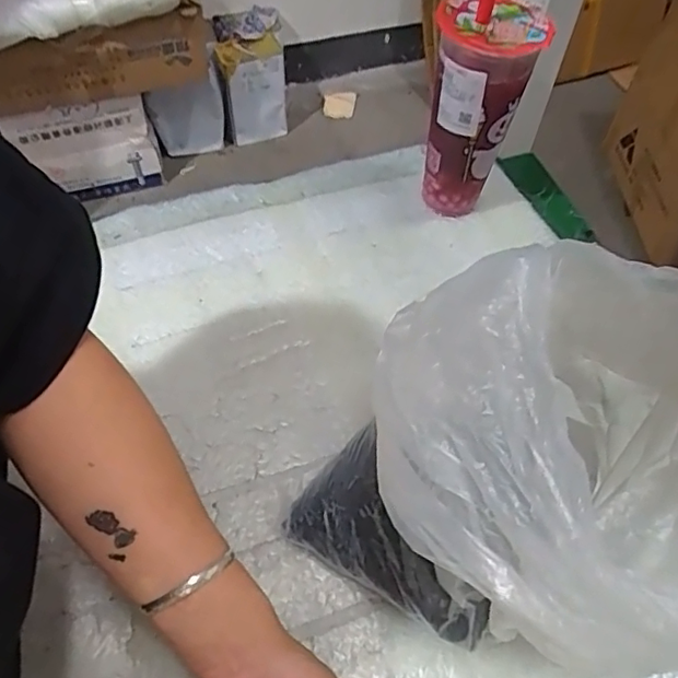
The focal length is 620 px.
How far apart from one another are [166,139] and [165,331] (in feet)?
4.590

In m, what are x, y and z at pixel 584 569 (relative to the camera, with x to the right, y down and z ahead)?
(0.090, 0.084, 0.220)

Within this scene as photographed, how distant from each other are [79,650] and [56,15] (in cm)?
129.7

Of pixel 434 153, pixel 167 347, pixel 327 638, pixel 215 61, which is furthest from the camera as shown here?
pixel 215 61

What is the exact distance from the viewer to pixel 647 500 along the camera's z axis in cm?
27.1

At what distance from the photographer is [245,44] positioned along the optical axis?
1679 mm

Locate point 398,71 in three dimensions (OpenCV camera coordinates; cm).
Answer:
(18.4, -82.2, 195.7)

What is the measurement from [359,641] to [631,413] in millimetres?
226

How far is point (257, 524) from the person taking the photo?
0.439 m

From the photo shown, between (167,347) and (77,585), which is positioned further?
(167,347)

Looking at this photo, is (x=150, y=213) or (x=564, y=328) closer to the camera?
(x=564, y=328)

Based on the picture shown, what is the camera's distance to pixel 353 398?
0.496 meters

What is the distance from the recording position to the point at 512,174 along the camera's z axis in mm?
680

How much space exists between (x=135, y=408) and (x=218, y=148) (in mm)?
1577

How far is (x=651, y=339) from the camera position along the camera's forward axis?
0.309m

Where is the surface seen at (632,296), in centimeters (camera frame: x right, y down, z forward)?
(14.6, -2.1, 30.7)

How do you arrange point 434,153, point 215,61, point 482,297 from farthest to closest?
point 215,61 > point 434,153 > point 482,297

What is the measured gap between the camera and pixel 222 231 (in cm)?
59.4

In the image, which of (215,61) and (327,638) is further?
(215,61)

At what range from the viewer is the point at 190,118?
5.490 ft

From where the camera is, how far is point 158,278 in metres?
0.562

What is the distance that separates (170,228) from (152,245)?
3.0 cm
